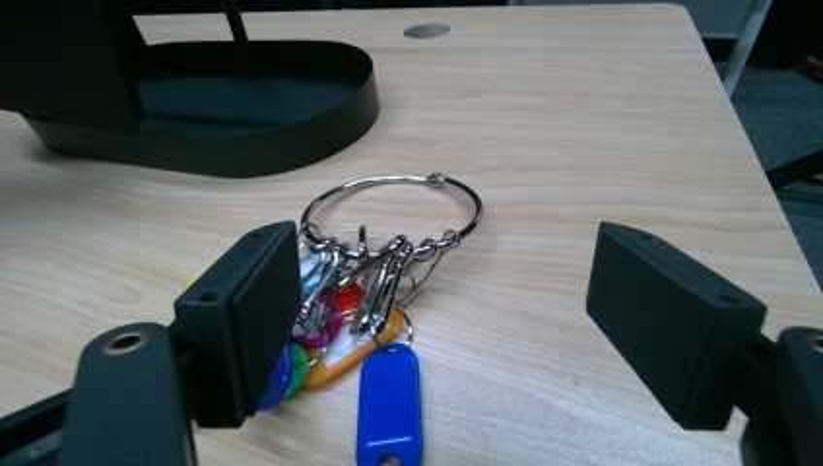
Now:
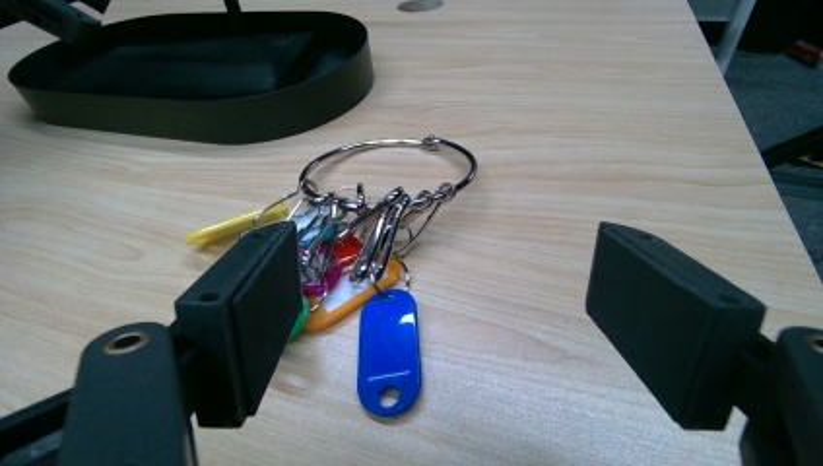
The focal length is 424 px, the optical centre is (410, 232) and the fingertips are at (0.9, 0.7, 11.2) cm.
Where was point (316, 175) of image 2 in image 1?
[318, 215]
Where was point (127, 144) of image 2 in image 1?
[131, 176]
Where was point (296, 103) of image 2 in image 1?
[299, 137]
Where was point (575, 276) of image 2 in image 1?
[583, 330]
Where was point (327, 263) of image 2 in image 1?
[327, 313]
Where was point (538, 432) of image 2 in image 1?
out of view
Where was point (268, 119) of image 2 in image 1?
[272, 153]
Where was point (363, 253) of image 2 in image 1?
[365, 303]
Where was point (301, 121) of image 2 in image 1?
[305, 154]
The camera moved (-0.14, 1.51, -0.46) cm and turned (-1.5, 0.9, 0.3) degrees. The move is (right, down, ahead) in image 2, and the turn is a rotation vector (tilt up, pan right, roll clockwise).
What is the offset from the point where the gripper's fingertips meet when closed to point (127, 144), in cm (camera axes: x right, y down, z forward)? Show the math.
Same point in image 1: (131, 176)
Lens distortion: small
With the camera's turn undone = (131, 176) rotated by (1.5, -0.9, -0.3) degrees = (120, 166)
Disparity in y = 166 − 144 = 22 px
Pixels from centre = 166 − 232 = -66 px
Depth = (focal length × move down − pixels from centre × move ahead) ÷ disparity = (424 × 1.51 − (-66) × (-0.46)) ÷ 22 = (640.24 − 30.36) ÷ 22 = 609.88 ÷ 22 = 27.7 cm
Right of the camera ≈ -18.7 cm
Down from the camera ≈ -5.8 cm
From the fingertips = (right, down, depth) − fingertips = (-18.7, -5.8, 27.7) − (0.9, 0.7, 11.2) = (-19.6, -6.5, 16.5) cm
Between the fingers? no
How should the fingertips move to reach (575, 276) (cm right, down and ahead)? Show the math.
Same point in image 1: (583, 330)
Lens distortion: small
With the camera's turn undone = (583, 330) rotated by (1.5, -0.9, -0.3) degrees = (575, 317)
Disparity in y = 317 − 276 = 41 px
Pixels from centre = 317 − 232 = 85 px
Depth = (focal length × move down − pixels from centre × move ahead) ÷ disparity = (424 × 1.51 − 85 × (-0.46)) ÷ 41 = (640.24 − (-39.1)) ÷ 41 = 679.34 ÷ 41 = 16.6 cm
Right of the camera = (x − centre x) × depth ÷ focal length = (575 − 410) × 16.6 ÷ 424 = 6.5 cm
Down from the camera = (y − centre y) × depth ÷ focal length = (276 − 232) × 16.6 ÷ 424 = 1.7 cm
From the fingertips = (right, down, depth) − fingertips = (6.5, 1.7, 16.6) − (0.9, 0.7, 11.2) = (5.6, 1.0, 5.4) cm
Between the fingers? no
